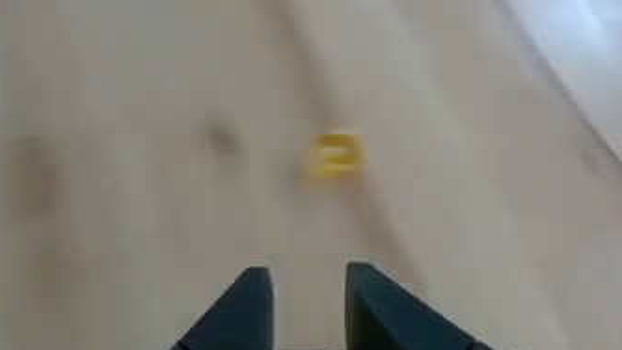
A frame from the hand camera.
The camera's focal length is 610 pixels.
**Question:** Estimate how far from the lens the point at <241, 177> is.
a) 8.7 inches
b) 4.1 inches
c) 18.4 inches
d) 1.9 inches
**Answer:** a

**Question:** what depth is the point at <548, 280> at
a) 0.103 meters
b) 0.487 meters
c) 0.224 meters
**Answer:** c

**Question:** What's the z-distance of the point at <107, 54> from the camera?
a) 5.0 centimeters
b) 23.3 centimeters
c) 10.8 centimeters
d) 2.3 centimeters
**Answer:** b

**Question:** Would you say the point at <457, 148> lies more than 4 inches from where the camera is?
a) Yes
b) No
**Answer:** a

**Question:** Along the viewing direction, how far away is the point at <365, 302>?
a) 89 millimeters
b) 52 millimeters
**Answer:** a

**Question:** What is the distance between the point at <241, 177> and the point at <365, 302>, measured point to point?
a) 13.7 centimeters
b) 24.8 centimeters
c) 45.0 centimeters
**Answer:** a

